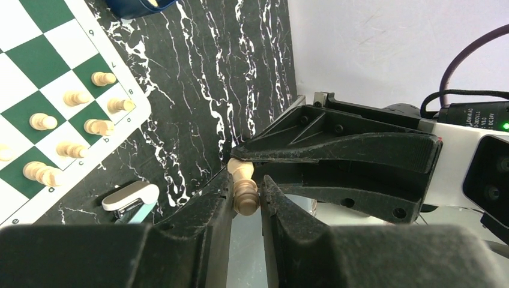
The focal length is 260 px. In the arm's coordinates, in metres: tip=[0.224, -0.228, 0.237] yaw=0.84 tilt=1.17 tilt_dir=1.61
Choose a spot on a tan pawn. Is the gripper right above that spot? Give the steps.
Tan pawn: at (103, 78)
Spot straight below the gripper: (241, 176)
Offset right in the image ≈ 0.042 m, ignoring height (the point only appears left of the landing spot because of the viewpoint)
Offset up in the image ≈ 0.067 m
Image right, in the arm's axes = (cos(yaw), sin(yaw)) = (cos(0.84), sin(0.84)) = (0.667, 0.745)
Image up, in the arm's axes = (-sin(yaw), cos(yaw)) = (-0.745, 0.667)
Move = offset right * image right + offset up * image up = 0.042 * (0.667, 0.745) + 0.067 * (-0.745, 0.667) = (-0.022, 0.076) m
Goal = tip + move = (0.224, -0.228) + (-0.022, 0.076) = (0.202, -0.152) m
Distance to move = sqrt((-0.022)^2 + 0.076^2) = 0.079 m
Lined up (within 0.02 m)? 0.079 >= 0.02, so no
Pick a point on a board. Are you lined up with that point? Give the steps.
Board: at (57, 48)
Spot straight below the gripper: (241, 176)
Offset right in the image ≈ 0.009 m, ignoring height (the point only appears left of the landing spot because of the viewpoint)
Offset up in the image ≈ 0.094 m
Image right, in the arm's axes = (cos(yaw), sin(yaw)) = (cos(0.84), sin(0.84)) = (0.667, 0.745)
Image up, in the arm's axes = (-sin(yaw), cos(yaw)) = (-0.745, 0.667)
Move = offset right * image right + offset up * image up = 0.009 * (0.667, 0.745) + 0.094 * (-0.745, 0.667) = (-0.064, 0.069) m
Goal = tip + move = (0.224, -0.228) + (-0.064, 0.069) = (0.160, -0.159) m
Distance to move = sqrt((-0.064)^2 + 0.069^2) = 0.094 m
Lined up (within 0.02 m)? 0.094 >= 0.02, so no
